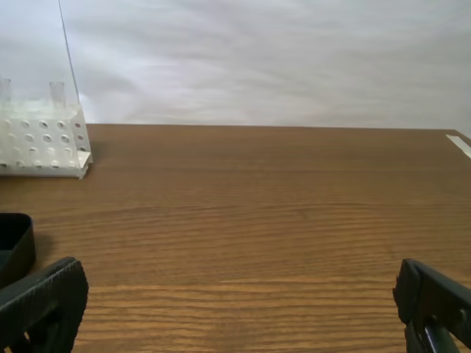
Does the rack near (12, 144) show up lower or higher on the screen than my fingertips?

Higher

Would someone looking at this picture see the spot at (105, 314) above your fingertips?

No

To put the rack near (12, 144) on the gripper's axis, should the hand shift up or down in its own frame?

Down

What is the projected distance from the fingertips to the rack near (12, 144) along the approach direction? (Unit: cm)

31.1 centimetres

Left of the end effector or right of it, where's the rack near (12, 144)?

Left

